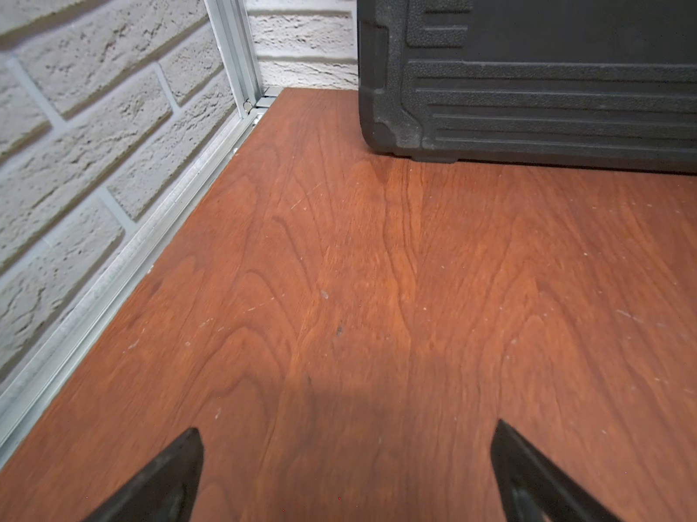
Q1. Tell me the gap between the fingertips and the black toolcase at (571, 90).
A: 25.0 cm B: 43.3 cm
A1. A

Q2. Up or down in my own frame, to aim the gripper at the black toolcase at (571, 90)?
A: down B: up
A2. B

